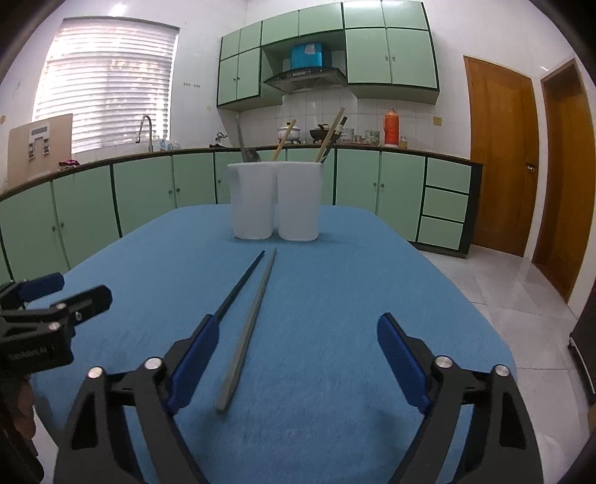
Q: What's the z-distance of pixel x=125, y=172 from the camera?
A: That's 1096 mm.
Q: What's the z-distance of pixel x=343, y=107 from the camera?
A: That's 2000 mm.
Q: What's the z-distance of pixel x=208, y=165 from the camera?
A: That's 1737 mm.
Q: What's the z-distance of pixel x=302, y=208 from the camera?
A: That's 344 mm.
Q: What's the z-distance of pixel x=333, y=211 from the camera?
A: That's 560 mm.
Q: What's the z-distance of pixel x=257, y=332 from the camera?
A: That's 170 mm.
